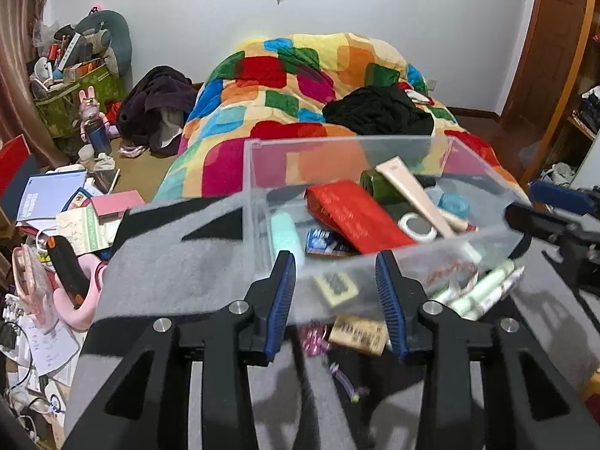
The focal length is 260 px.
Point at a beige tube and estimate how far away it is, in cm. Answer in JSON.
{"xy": [394, 171], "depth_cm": 27.7}
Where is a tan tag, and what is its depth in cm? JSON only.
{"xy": [352, 331], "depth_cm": 17.0}
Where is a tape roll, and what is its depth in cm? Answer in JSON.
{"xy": [411, 223], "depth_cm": 24.6}
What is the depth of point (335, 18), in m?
1.430
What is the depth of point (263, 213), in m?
0.263
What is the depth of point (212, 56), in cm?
139.5
